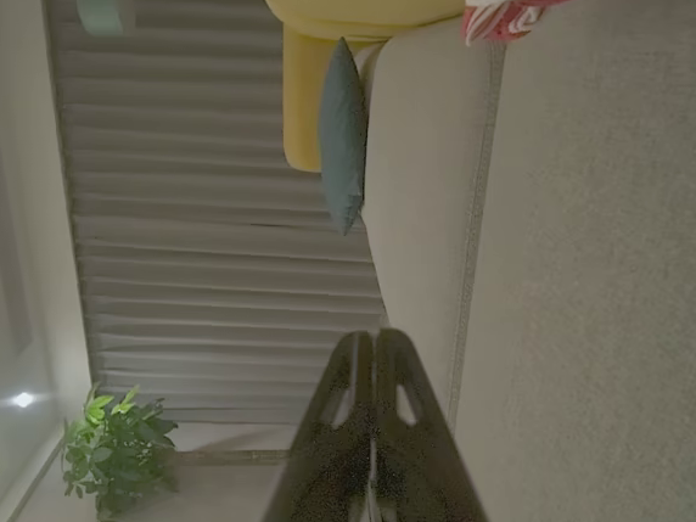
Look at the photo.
How far is the potted plant at (113,448) from me, looking through this camera (m)?

Approx. 3.49 m.

What distance separates the grey curtain at (197,183) from the camera (m)?

Approx. 3.97 m.

i need the depth for the spot at pixel (225,409)
Answer in m.

Approx. 4.52 m.

Assess if the spot at pixel (341,201) is at a larger distance from the camera than the spot at pixel (252,50).

No.

